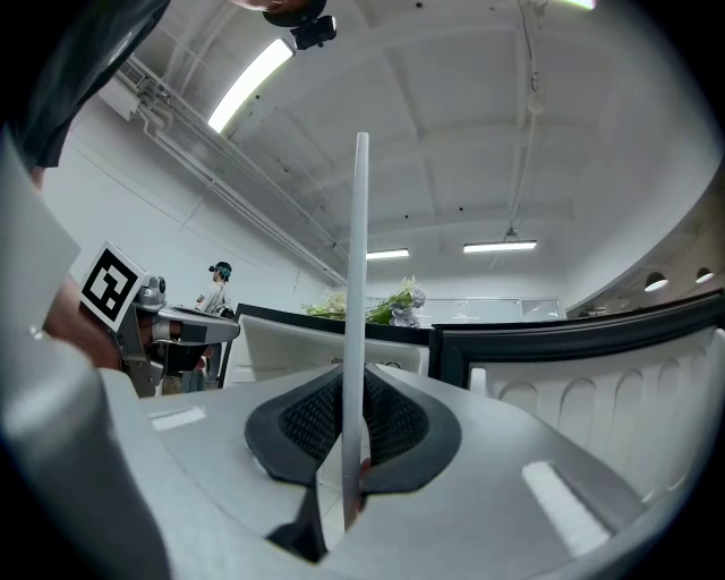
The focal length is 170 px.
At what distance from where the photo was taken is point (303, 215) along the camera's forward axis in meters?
3.501

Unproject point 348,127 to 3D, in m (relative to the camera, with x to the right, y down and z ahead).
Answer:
(-0.208, -2.373, 2.017)

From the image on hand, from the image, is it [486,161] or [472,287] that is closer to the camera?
[486,161]

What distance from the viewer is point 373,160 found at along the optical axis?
249.9 centimetres

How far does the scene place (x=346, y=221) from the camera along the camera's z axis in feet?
13.379

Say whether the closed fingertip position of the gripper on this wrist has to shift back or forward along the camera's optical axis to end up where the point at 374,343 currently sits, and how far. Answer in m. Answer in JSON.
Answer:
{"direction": "forward", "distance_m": 0.126}

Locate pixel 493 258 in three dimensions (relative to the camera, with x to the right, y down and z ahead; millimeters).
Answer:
(3280, -671, 3646)

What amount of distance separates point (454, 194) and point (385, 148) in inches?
59.69

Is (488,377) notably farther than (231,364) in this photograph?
No

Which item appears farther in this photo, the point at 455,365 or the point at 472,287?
the point at 472,287

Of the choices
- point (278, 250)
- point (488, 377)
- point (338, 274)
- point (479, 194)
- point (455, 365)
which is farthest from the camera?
point (338, 274)

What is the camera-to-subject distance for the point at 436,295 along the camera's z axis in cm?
411.0

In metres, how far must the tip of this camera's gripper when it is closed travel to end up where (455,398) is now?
0.065

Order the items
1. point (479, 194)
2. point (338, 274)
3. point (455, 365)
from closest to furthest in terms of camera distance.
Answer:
point (455, 365), point (479, 194), point (338, 274)

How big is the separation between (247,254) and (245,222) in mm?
623

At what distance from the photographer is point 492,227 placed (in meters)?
3.030

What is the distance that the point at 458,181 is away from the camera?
250.7 centimetres

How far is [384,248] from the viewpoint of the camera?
15.041 ft

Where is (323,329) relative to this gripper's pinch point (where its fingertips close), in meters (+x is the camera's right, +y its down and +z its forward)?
(-0.054, 0.016, 0.155)

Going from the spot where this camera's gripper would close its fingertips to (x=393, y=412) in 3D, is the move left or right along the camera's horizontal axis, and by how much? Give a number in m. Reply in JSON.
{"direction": "right", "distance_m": 0.023}

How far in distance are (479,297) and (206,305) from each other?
4957mm

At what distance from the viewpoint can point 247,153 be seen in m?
2.378

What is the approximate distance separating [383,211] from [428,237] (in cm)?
124.4

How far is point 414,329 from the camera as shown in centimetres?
22.3

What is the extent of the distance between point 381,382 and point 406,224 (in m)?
3.986

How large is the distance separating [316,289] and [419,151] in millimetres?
3890

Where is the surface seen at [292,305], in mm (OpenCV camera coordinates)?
(-1628, 462, 3836)
